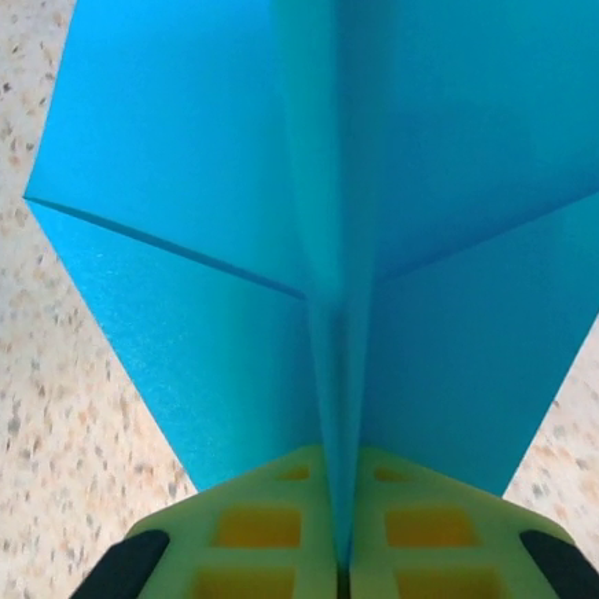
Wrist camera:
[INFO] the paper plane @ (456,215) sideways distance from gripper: right: 0.7 inches
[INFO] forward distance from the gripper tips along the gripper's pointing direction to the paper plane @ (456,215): 0.6 inches
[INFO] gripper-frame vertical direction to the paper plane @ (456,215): up
